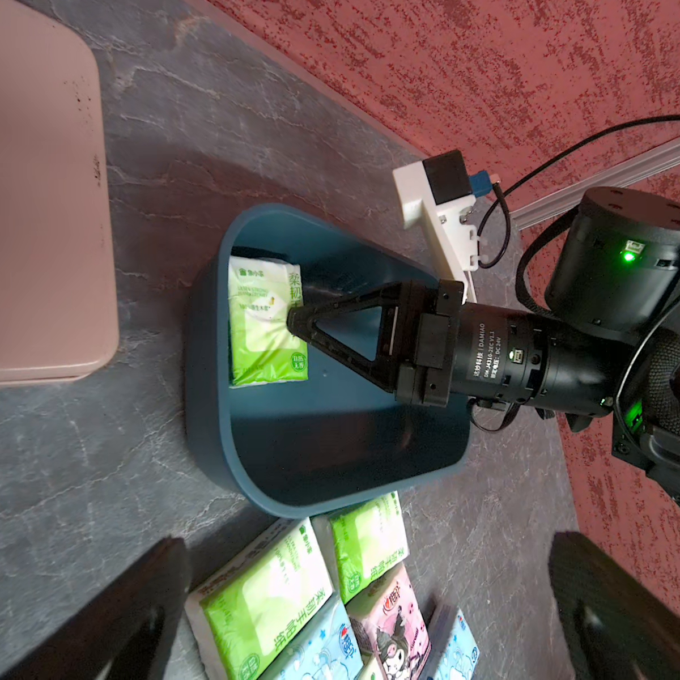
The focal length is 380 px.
which direction does the dark teal storage box at pixel (315, 445) need to go to line up with the gripper, right or left as seen in the picture? -> right
So in this frame, is the green packet at pixel (247, 610) off to the right or the left of the gripper? -> left
Which vertical image direction gets the gripper lined up with the green packet at pixel (247, 610)? -> down
Tell me whether the dark teal storage box at pixel (315, 445) needs to go down or up in the image to reach the green packet at pixel (247, 610). -> down
